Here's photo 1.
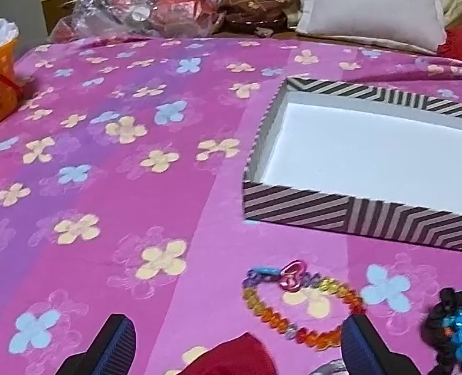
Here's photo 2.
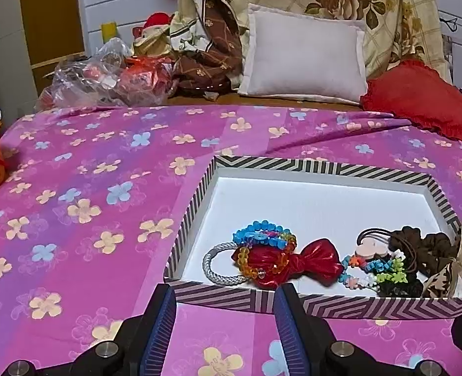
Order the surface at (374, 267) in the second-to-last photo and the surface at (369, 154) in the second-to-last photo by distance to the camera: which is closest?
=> The surface at (374, 267) in the second-to-last photo, by the look of it.
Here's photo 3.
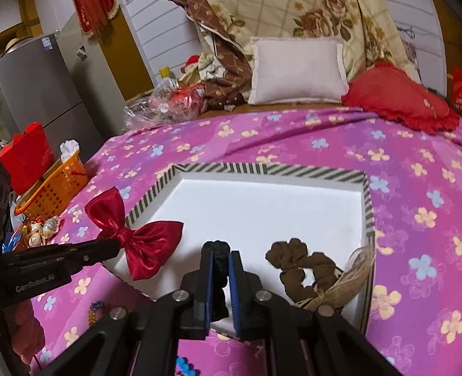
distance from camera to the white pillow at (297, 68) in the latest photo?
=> Depth: 66.0 centimeters.
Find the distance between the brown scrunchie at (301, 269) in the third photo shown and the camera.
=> Maybe 17.3 centimeters.
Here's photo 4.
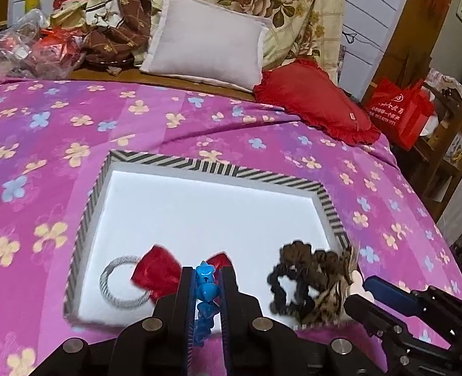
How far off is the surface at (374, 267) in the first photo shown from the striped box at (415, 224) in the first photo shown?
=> About 4.5 centimeters apart.
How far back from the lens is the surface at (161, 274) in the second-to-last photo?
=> Its depth is about 23.1 centimeters.
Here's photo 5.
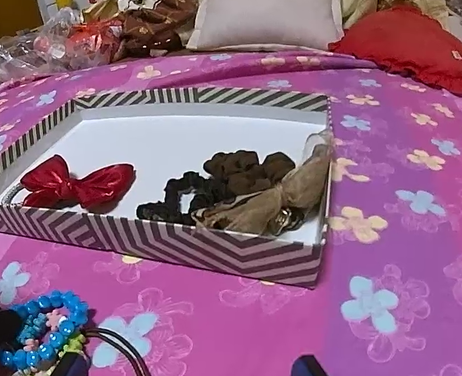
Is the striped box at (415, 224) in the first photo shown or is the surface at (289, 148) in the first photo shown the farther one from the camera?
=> The more distant is the surface at (289, 148) in the first photo shown.
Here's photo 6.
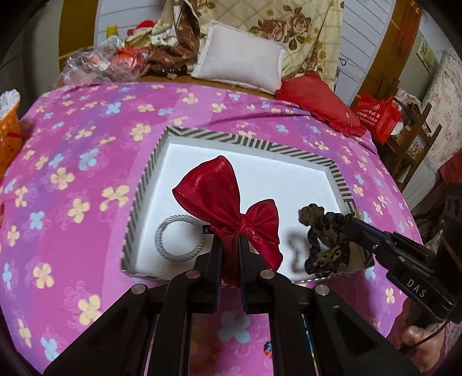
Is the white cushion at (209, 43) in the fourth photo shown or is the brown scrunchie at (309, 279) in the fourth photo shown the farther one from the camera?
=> The white cushion is farther.
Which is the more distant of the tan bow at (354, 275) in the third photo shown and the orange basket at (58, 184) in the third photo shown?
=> The farther one is the orange basket.
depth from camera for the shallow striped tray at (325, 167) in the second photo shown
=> It's 41.5 centimeters away.
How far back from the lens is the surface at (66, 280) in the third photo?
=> 8.8 centimeters or so.
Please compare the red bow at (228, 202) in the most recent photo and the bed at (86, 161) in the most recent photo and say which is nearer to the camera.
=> The red bow is nearer the lens.
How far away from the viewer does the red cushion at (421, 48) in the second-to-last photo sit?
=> 55.5 centimeters, roughly.
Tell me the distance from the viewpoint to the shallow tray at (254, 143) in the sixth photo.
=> 29.5 centimeters or so.
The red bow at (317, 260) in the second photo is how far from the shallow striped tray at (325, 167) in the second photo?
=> Straight line: 17.1 centimeters.
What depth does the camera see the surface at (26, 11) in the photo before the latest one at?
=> The camera is 110.1 centimeters from the surface at (26, 11) in the photo before the latest one.
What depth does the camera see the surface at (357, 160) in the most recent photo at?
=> Depth: 45.7 centimeters.
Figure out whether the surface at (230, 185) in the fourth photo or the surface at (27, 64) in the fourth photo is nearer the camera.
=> I'd say the surface at (230, 185) in the fourth photo.
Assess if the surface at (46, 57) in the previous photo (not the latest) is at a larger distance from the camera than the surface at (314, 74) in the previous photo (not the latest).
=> yes
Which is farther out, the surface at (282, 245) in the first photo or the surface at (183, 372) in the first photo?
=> Farther: the surface at (282, 245) in the first photo
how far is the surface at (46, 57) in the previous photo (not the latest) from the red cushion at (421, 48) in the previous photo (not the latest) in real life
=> Straight line: 101.0 centimeters.
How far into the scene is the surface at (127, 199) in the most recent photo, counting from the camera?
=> It's about 20.9 centimeters away.
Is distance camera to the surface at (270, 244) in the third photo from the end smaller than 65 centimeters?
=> yes
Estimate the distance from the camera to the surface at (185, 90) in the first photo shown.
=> Close to 51.0 centimeters.
